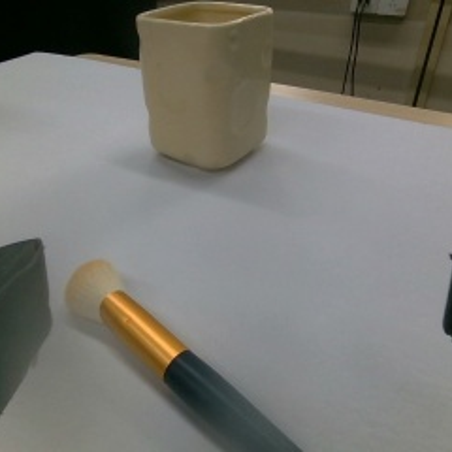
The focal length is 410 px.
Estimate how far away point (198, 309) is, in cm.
20.9
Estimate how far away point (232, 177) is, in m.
0.32
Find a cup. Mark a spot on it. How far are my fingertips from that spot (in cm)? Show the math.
Where the fingertips would meet: at (240, 248), depth ≈ 11.2 cm
Cup: at (206, 80), depth ≈ 27.4 cm
Ahead = object depth − fingertip depth = 27.4 − 11.2 = 16.2 cm
Right of the fingertips ≈ -1.0 cm
Down from the fingertips ≈ -10.4 cm
Straight-line distance = √(ahead² + right² + down²) = √(16.2² + (-1.0)² + (-10.4)²) = 19.3 cm
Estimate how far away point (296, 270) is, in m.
0.23
